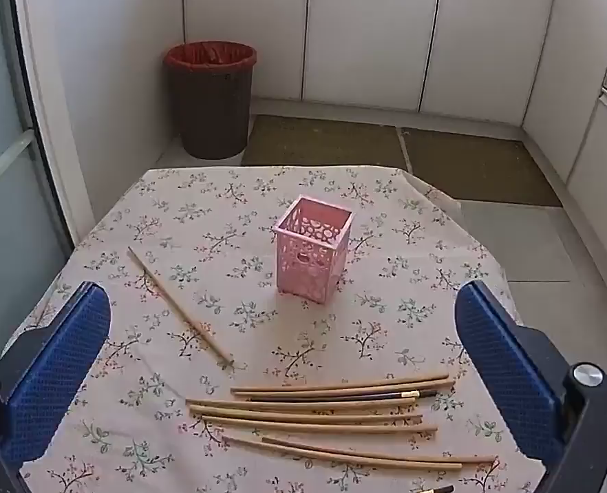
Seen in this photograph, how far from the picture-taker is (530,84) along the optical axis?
4.096 feet

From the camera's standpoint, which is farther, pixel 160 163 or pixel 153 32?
pixel 160 163

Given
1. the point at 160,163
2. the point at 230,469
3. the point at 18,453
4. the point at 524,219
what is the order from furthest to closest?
the point at 160,163 > the point at 524,219 > the point at 230,469 > the point at 18,453

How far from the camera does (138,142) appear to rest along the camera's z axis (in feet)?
3.418

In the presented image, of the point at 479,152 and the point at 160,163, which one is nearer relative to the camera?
the point at 160,163

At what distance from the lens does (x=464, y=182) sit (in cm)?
122.3

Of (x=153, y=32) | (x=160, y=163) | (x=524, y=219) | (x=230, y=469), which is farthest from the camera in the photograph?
(x=160, y=163)

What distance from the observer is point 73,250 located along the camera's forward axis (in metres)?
0.560

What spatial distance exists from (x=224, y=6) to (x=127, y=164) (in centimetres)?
59.7

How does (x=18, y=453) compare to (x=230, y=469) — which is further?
(x=230, y=469)

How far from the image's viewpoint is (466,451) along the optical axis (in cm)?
39.0

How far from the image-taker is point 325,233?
1.795 feet

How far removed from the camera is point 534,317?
0.852m

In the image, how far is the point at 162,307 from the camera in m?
0.506

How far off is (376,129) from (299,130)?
27.0cm

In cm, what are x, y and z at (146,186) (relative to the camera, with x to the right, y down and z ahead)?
(-26.6, -9.5, 68.0)

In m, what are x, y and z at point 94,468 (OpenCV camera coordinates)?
(-0.198, 0.230, 0.343)

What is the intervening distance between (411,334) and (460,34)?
107.1cm

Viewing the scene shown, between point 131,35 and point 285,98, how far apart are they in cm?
61.7

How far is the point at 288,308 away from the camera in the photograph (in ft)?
1.729

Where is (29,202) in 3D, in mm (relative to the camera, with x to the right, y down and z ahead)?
(-357, -44, 472)

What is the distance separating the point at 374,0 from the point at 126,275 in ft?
3.505

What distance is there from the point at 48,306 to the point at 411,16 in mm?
1222
